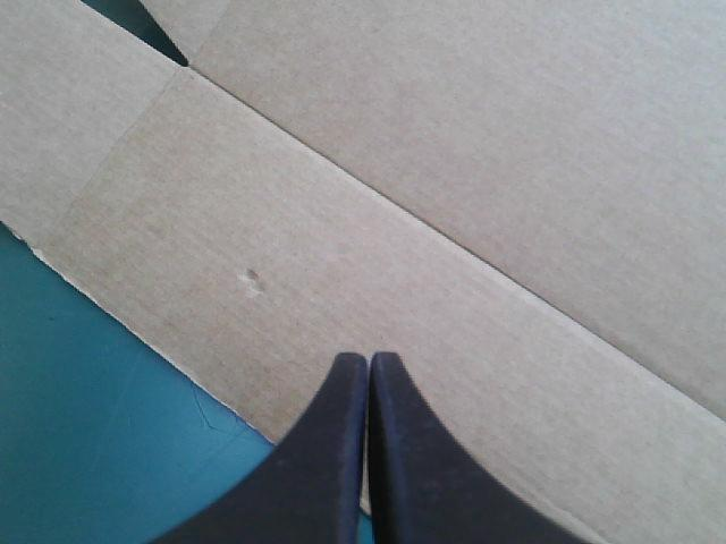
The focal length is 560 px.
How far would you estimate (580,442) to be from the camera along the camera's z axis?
21.5cm

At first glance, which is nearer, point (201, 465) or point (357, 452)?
point (357, 452)

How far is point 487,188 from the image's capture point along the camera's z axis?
241mm

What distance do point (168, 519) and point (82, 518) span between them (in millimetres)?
30

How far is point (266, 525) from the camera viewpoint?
0.06 meters

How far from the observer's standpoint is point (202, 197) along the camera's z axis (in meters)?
0.24

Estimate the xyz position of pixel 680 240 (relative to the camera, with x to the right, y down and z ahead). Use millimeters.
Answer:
(131, -2, 233)

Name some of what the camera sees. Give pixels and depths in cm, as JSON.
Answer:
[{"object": "flat brown box", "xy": [431, 204], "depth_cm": 23.8}, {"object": "small dent", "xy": [252, 282], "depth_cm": 23.2}]

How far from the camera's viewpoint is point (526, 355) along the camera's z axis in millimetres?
224

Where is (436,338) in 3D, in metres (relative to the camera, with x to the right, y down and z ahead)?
(0.030, 0.037, 0.225)

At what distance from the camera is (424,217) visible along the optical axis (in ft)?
0.78

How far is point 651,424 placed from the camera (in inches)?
8.53

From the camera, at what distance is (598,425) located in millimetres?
217

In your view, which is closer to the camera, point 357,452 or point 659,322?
point 357,452

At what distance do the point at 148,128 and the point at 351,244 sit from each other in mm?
108

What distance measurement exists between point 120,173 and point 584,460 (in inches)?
8.81

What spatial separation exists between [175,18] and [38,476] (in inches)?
8.09
